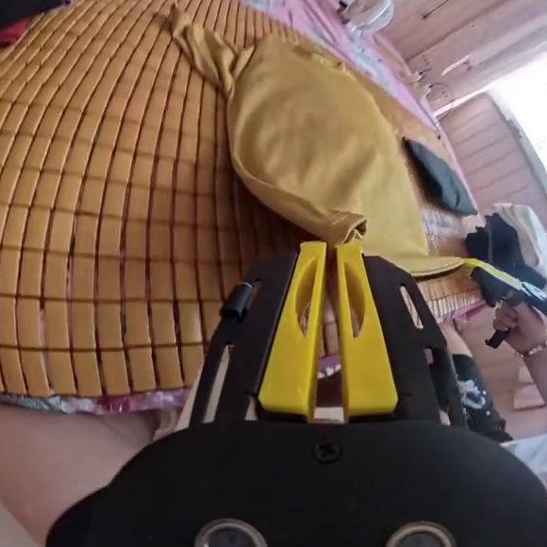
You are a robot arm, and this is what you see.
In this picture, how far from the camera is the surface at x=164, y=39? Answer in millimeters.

Its depth is about 323 millimeters.

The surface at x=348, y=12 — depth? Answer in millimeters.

Approximately 825 millimeters.

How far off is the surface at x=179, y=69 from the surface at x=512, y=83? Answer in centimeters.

Around 225.0 centimeters.

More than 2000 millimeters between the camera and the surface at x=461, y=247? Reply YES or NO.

NO

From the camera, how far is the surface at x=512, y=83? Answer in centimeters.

Roughly 105.6 centimeters from the viewpoint.

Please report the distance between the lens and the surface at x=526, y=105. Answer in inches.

The surface at x=526, y=105 sits about 40.9 inches away.

